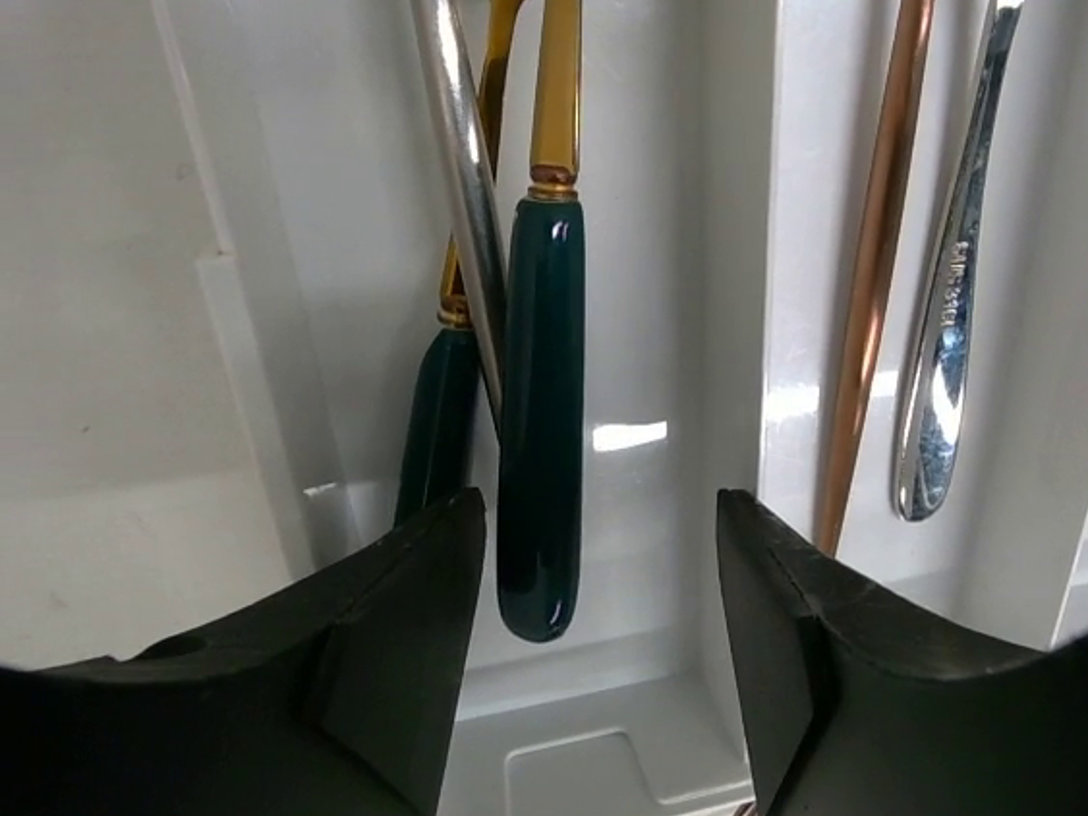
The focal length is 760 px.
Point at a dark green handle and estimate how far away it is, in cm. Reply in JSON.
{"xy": [544, 381], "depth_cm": 13.0}
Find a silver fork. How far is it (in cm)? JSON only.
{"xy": [942, 352], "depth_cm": 17.1}
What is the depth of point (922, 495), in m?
0.189
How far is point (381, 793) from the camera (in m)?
0.093
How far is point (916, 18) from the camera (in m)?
0.134
